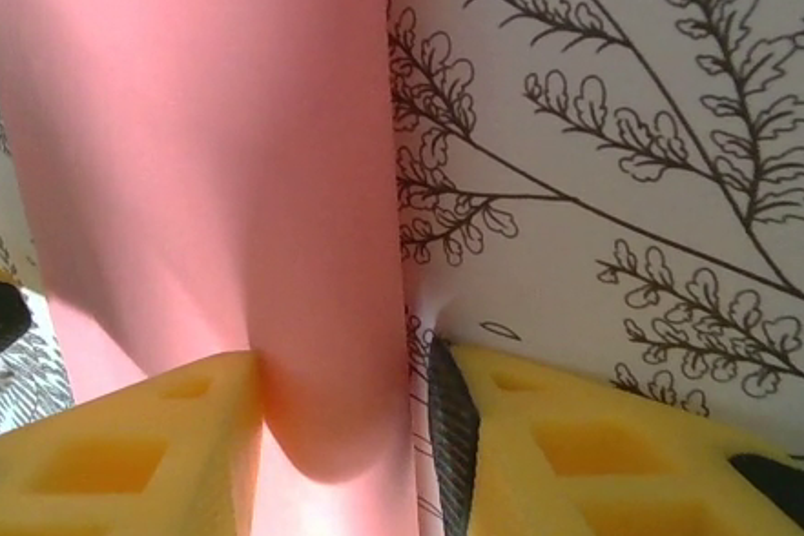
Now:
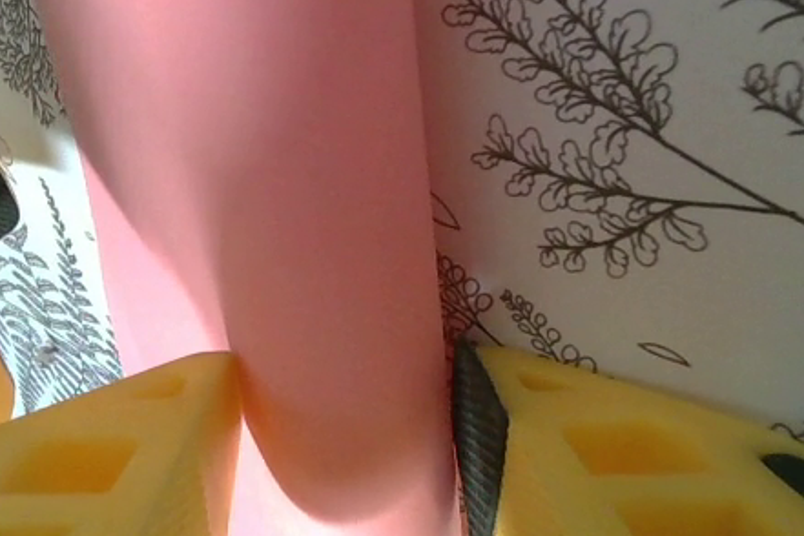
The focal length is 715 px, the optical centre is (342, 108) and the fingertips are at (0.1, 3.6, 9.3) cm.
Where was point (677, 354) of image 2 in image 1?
[509, 330]
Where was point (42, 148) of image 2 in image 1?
out of view
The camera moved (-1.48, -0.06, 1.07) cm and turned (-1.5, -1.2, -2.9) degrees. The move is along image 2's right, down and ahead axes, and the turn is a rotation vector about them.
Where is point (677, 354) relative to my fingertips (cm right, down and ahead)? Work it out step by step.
Same point in image 1: (509, 330)
Lens distortion: small
Without the rotation = (509, 330) rotated by (1.5, 1.2, 2.9) degrees = (513, 319)
Disparity in x = 513 − 677 = -164 px
Pixels from centre = 513 − 342 = 171 px
Depth = (focal length × move right − pixels from centre × move ahead) / disparity = (715 × (-1.48) − 171 × 1.07) / (-164) = (-1058.2 − 182.97) / (-164) = -1241.17 / (-164) = 7.6 cm
Right of the camera = (x − centre x) × depth / focal length = (677 − 342) × 7.6 / 715 = 3.6 cm
Down from the camera = (y − centre y) × depth / focal length = (354 − 108) × 7.6 / 715 = 2.6 cm
Offset = (right, down, depth) − fingertips = (3.6, 2.6, 7.6) − (0.1, 3.6, 9.3) = (3.5, -1.0, -1.7) cm
Between the fingers? maybe
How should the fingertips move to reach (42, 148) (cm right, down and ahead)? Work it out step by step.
Same point in image 1: out of view, so can't triangulate
Depth ≈ 15.2 cm
Right of the camera = (x − centre x) × depth / focal length = (42 − 342) × 15.2 / 715 = -6.4 cm
Down from the camera = (y − centre y) × depth / focal length = (148 − 108) × 15.2 / 715 = 0.9 cm
Offset = (right, down, depth) − fingertips = (-6.4, 0.9, 15.2) − (0.1, 3.6, 9.3) = (-6.5, -2.7, 5.9) cm
Between the fingers? no
